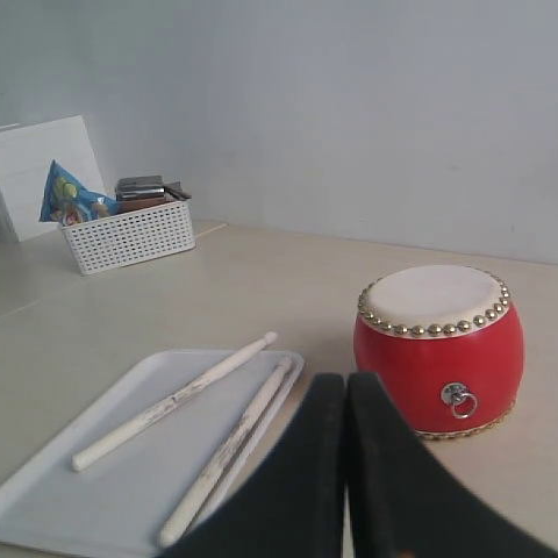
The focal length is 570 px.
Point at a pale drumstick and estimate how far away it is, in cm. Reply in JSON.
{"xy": [166, 406], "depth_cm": 53.7}
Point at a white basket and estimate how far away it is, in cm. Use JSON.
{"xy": [150, 233], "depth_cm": 99.9}
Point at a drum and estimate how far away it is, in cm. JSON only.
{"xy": [437, 331], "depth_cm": 41.1}
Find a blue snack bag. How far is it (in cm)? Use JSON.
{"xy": [70, 204], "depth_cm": 97.4}
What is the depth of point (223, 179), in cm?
109.3
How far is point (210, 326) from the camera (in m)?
0.716
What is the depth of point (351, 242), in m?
0.918
